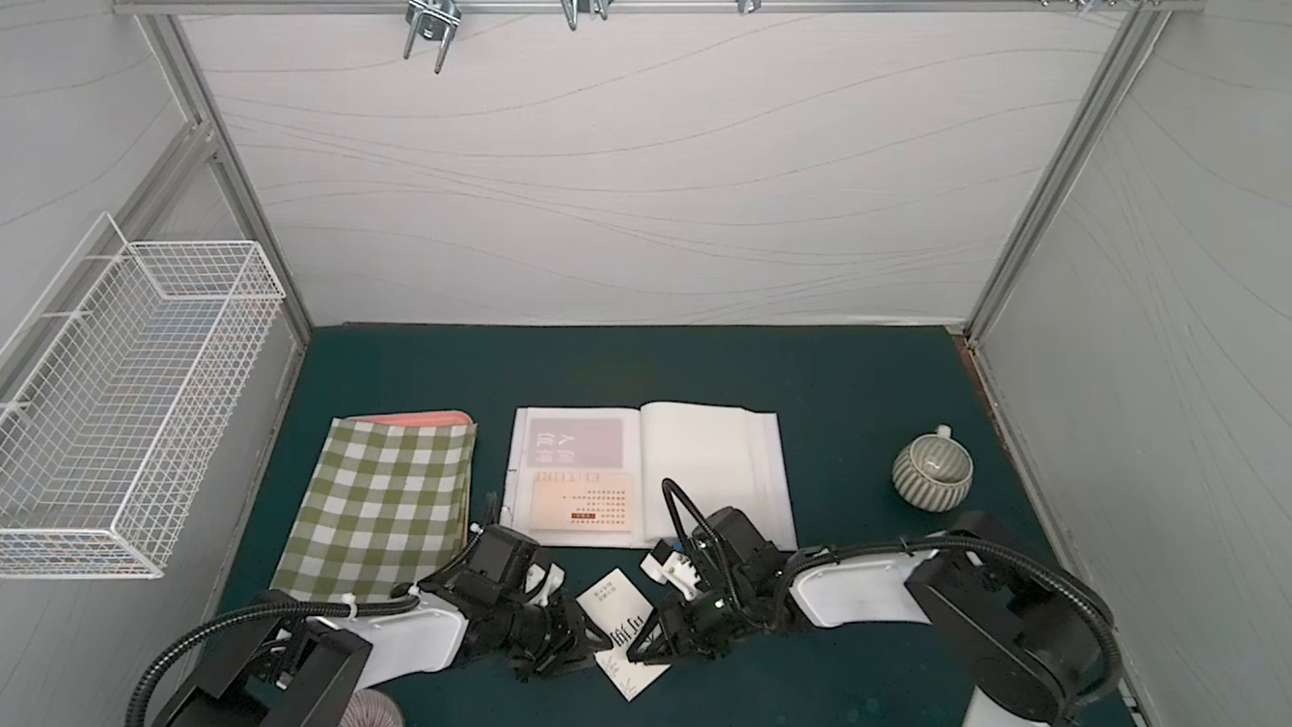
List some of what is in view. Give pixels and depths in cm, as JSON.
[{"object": "red photo card", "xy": [553, 443], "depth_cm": 106.6}, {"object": "white wire basket", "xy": [82, 448], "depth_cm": 69.1}, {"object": "ribbed grey ceramic teapot", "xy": [934, 471], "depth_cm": 103.7}]
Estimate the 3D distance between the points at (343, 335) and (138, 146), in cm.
46.6
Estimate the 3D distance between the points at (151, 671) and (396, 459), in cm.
63.8
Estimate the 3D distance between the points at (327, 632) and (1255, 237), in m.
0.96
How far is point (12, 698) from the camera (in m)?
0.65
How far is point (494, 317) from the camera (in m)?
1.25
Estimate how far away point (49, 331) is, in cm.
68.1
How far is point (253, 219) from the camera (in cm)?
105.3
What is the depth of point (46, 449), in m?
0.66
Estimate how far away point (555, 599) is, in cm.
81.5
